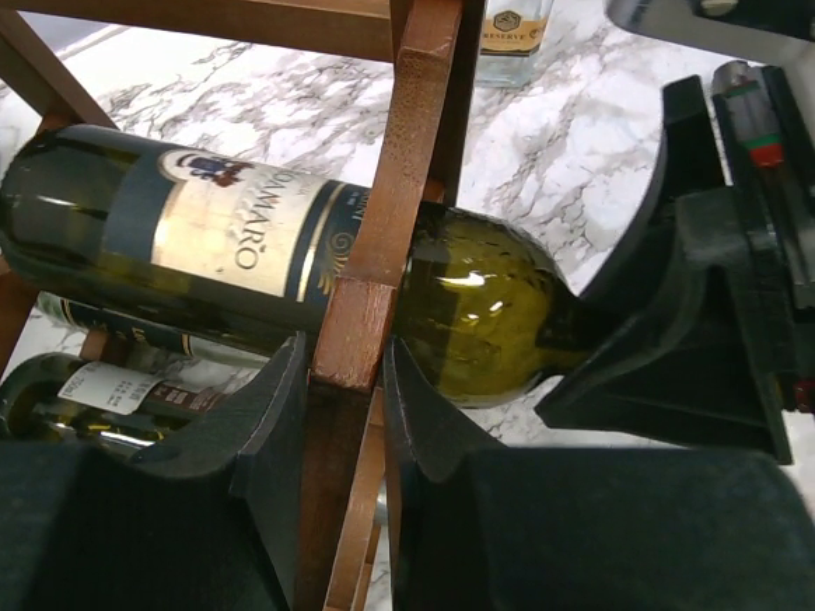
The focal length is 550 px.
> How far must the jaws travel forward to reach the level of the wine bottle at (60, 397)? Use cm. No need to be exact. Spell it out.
Six centimetres
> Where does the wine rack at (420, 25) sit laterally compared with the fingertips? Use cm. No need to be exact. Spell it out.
Right two centimetres
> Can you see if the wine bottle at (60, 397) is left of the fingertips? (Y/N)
Y
